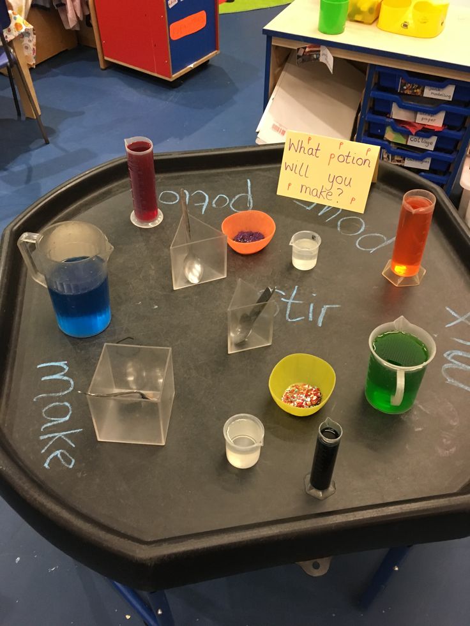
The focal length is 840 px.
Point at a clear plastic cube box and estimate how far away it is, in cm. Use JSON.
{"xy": [133, 408], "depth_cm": 103.6}
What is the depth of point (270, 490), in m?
1.025
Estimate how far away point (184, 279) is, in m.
1.280
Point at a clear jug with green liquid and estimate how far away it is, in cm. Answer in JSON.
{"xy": [397, 364], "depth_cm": 109.5}
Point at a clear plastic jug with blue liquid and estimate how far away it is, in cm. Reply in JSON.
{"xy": [71, 274], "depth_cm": 115.0}
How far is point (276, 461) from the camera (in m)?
1.052
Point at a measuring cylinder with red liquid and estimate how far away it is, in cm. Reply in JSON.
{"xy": [411, 238], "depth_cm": 123.7}
